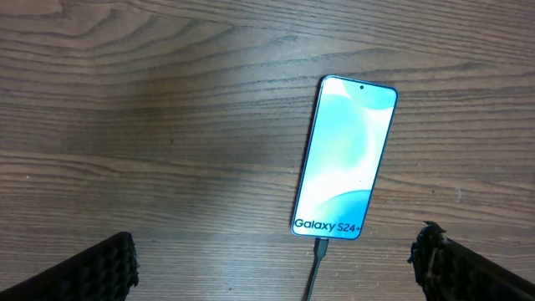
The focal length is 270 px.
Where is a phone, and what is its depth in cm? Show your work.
Position in the image: (355, 103)
Edge pixels: (328, 237), (360, 81)
Apparent size = sqrt((360 - 328)**2 + (237 - 81)**2) = 159 px
Real size ~ 15.6 cm
Depth = focal length * real size / apparent size = 270 * 15.6 / 159 = 26.5 cm
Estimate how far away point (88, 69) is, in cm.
22.0
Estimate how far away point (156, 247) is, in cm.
26.5
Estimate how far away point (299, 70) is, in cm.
24.2
